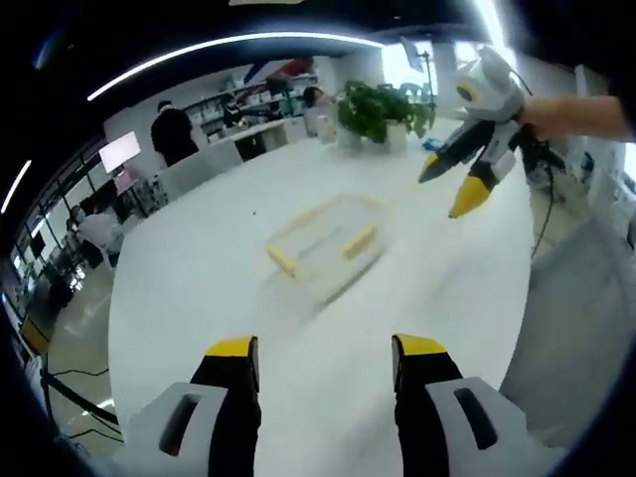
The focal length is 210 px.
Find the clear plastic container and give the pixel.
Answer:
(325, 245)

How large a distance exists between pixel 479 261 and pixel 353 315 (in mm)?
225

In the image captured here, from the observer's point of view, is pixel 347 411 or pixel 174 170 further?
pixel 174 170

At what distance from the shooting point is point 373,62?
405.8 centimetres

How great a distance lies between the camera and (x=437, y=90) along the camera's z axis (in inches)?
121.21

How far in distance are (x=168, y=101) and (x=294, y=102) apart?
2.77m

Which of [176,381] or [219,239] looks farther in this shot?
[219,239]

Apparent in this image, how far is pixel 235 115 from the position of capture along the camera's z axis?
3.19 meters

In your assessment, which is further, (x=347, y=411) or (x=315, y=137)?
(x=315, y=137)

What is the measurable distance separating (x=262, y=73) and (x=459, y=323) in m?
5.73

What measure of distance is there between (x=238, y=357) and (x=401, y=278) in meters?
0.26

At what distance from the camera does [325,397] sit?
7.00 inches

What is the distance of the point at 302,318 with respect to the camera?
265 mm

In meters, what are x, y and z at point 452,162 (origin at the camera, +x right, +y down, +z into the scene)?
(0.171, -0.102, 0.229)

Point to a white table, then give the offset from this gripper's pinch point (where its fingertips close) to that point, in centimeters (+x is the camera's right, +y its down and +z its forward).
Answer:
(199,298), offset (-21.9, 5.5, 19.3)

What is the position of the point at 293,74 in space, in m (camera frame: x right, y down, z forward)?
(-0.796, -4.311, 4.227)

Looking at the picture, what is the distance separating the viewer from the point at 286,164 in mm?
811

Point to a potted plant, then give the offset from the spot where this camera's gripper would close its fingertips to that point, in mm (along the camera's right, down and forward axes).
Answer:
(383, 109), offset (205, -493, 480)

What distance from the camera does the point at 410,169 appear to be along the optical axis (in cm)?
57.8

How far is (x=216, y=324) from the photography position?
27.1 cm
